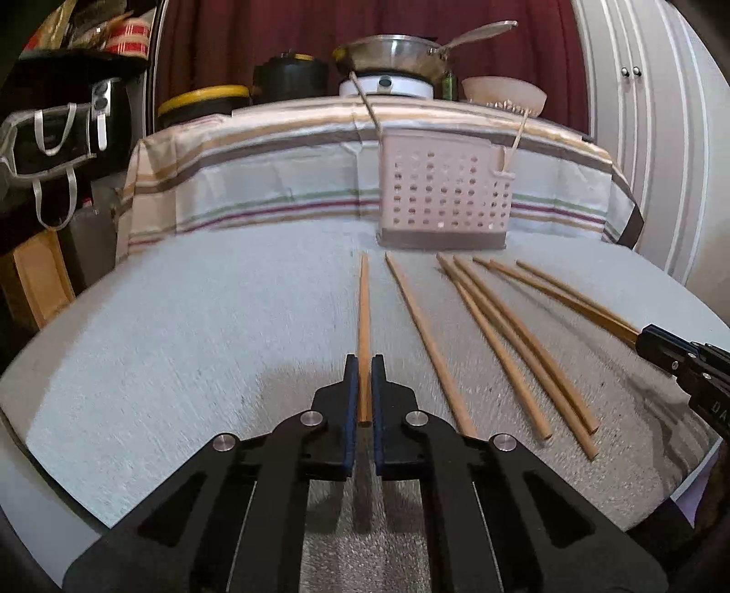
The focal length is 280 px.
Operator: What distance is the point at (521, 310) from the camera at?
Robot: About 215 millimeters
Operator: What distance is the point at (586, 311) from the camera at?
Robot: About 205 millimeters
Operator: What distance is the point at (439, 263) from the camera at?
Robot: About 300 millimeters
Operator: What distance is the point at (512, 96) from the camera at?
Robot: About 468 millimeters
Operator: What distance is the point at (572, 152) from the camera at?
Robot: About 438 millimeters
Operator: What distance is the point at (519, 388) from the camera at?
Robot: About 141 millimeters
